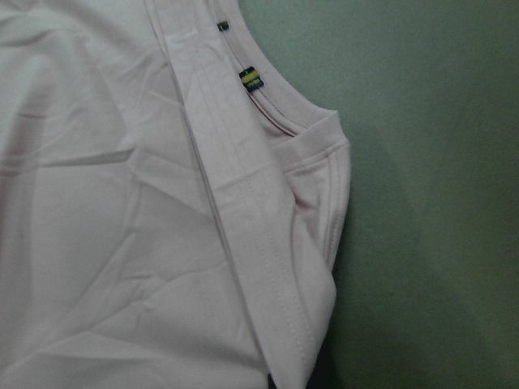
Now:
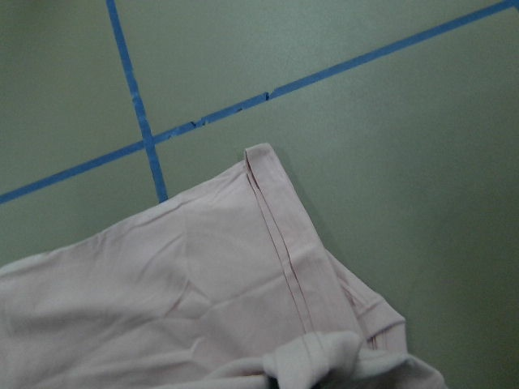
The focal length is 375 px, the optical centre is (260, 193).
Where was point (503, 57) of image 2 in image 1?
out of view
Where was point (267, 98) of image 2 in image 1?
out of view
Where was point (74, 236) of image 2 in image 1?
out of view
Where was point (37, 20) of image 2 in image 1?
out of view
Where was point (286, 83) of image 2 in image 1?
out of view
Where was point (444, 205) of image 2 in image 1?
[469, 84]
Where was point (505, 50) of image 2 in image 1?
out of view
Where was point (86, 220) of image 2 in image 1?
out of view
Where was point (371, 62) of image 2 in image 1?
out of view
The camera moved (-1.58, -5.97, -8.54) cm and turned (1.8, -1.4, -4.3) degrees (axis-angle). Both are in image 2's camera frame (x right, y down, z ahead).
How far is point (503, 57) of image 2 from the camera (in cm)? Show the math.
Same point in image 1: out of view, so can't triangulate
Estimated depth: about 35.3 cm
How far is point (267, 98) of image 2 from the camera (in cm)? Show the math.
Same point in image 1: out of view, so can't triangulate
Estimated depth: about 37.6 cm
